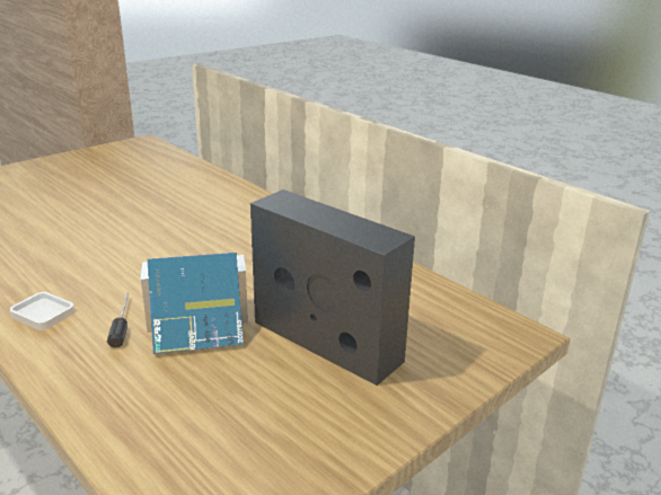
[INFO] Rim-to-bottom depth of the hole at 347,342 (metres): 0.02 m
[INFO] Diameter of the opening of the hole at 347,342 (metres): 0.03 m
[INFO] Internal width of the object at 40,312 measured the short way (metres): 0.05 m
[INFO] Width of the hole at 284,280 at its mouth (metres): 0.04 m
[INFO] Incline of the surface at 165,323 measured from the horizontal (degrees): 61°
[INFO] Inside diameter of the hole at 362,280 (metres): 0.03 m
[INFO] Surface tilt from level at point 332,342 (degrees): 90°
